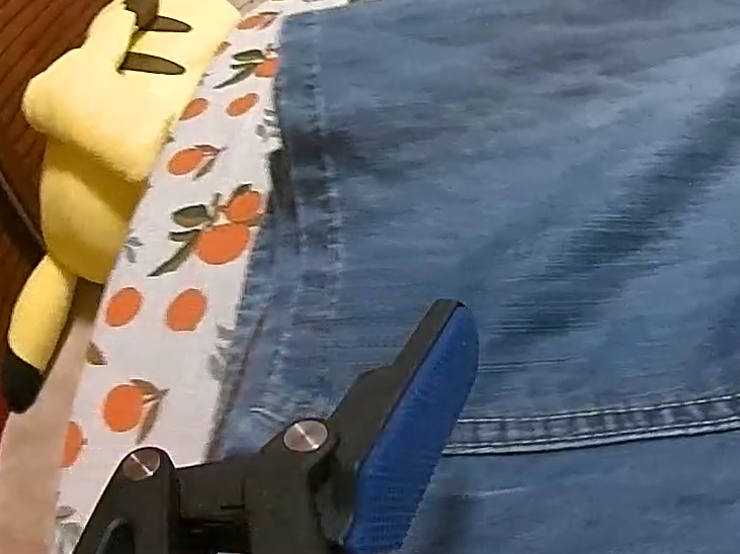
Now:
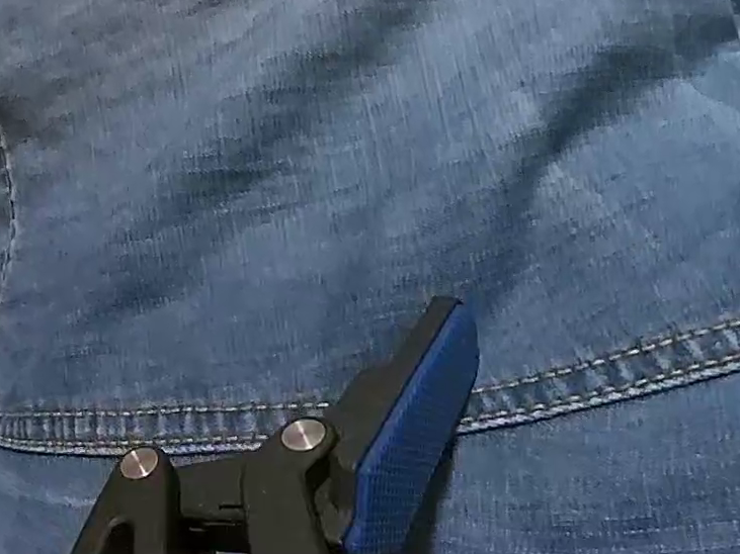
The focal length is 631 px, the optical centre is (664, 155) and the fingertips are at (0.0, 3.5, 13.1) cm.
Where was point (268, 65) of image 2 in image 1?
[660, 155]
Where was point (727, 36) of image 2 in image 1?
out of view
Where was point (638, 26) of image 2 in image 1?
out of view
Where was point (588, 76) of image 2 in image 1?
out of view
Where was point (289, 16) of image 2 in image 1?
[666, 118]
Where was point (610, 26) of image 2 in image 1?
out of view
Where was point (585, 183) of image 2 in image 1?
out of view
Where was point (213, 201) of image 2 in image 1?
[609, 255]
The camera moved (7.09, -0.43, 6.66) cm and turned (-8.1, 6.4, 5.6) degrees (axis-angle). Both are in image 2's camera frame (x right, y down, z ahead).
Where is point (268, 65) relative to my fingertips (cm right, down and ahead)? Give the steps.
Same point in image 1: (660, 155)
Lens distortion: too large to triangulate
Depth ≈ 13.6 cm
Right of the camera ≈ -10.0 cm
Down from the camera ≈ -2.3 cm
Offset = (right, down, depth) - fingertips = (-10.0, -2.3, 13.6) - (0.0, 3.5, 13.1) = (-10.0, -5.8, 0.5) cm
Between the fingers? no
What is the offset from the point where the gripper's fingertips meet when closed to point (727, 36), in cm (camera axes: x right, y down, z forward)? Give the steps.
Same point in image 1: out of view, so can't triangulate
Depth ≈ 18.9 cm
Right of the camera = (x - centre x) × depth / focal length = (727 - 664) × 18.9 / 631 = 1.9 cm
Down from the camera = (y - centre y) × depth / focal length = (36 - 155) × 18.9 / 631 = -3.6 cm
Offset = (right, down, depth) - fingertips = (1.9, -3.6, 18.9) - (0.0, 3.5, 13.1) = (1.9, -7.1, 5.8) cm
Between the fingers? no
